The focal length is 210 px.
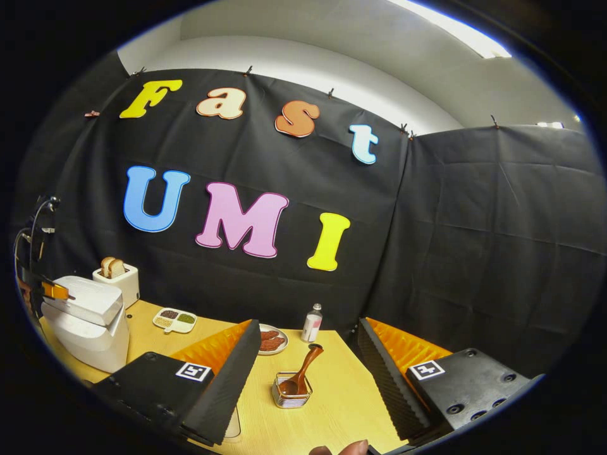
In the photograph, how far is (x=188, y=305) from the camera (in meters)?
0.75

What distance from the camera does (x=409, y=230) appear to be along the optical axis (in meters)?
0.97

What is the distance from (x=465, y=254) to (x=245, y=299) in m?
1.00

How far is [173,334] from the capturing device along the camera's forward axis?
0.50m

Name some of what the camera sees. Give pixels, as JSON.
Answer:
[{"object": "chopstick holder", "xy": [291, 391]}, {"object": "cooker", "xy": [88, 321]}]

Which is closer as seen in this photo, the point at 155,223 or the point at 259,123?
the point at 155,223

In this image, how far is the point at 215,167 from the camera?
0.77m

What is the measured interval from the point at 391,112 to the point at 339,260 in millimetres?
1333

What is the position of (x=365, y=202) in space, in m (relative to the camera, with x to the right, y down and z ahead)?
(0.328, -0.151, 1.029)

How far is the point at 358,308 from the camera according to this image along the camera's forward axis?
1.02 meters

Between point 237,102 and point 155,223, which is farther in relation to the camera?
point 237,102

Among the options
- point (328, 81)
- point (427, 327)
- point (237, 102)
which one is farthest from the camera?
point (328, 81)

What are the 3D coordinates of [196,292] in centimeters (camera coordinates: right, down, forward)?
(-47.7, 32.5, 76.5)

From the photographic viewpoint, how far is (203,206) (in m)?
0.77

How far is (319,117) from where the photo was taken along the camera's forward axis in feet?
3.09

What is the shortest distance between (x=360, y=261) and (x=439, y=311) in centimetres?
50.6

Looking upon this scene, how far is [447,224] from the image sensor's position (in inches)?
31.07

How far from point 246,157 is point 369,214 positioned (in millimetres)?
693
